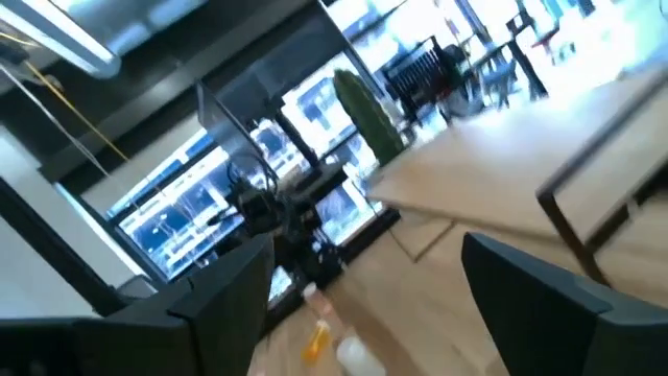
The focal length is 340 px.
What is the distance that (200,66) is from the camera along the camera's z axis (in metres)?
3.340

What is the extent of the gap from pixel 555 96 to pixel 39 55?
3.589m

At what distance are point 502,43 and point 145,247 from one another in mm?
3746

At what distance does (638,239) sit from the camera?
0.332 meters

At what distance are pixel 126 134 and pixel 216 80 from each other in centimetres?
101.3

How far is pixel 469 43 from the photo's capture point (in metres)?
4.150

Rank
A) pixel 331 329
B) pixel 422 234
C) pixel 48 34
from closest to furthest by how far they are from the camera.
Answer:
pixel 331 329
pixel 422 234
pixel 48 34

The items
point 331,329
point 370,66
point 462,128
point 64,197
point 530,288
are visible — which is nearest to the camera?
point 530,288

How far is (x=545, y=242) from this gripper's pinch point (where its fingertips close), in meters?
0.143

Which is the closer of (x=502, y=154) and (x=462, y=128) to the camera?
(x=502, y=154)

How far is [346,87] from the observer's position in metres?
0.689

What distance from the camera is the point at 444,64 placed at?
2.442 meters

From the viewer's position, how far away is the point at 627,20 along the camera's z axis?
327.0 cm

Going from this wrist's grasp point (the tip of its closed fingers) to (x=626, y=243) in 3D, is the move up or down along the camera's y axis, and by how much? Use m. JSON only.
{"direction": "down", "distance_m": 0.038}

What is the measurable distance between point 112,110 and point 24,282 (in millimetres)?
1668

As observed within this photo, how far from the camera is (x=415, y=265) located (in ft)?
1.868

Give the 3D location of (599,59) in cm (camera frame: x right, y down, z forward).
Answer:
(239.0, -118.8, 309.5)

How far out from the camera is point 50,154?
3052 millimetres

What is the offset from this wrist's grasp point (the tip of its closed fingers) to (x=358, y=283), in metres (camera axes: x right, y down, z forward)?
(0.024, 0.166, 0.546)

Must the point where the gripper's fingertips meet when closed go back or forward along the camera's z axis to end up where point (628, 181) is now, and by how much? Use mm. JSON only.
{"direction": "forward", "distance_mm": 81}

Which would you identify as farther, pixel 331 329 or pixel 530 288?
pixel 331 329

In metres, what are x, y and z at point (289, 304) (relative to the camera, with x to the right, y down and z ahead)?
(-0.112, 0.256, 0.744)

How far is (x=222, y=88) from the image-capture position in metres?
3.534

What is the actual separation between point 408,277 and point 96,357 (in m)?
0.548

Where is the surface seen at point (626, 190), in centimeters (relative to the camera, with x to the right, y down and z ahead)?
(15.8, 0.2, 18.5)

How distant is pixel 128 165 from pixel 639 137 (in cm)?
382.5

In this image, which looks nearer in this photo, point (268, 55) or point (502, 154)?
point (502, 154)
